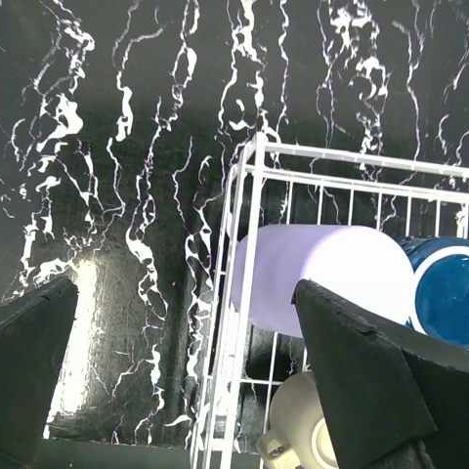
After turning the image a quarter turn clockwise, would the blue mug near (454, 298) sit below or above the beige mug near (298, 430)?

Below

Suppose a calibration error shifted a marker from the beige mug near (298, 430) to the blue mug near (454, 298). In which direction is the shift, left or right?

Right

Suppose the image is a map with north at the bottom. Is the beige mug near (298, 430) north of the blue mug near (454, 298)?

Yes

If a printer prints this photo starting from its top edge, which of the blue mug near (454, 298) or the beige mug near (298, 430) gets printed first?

The blue mug

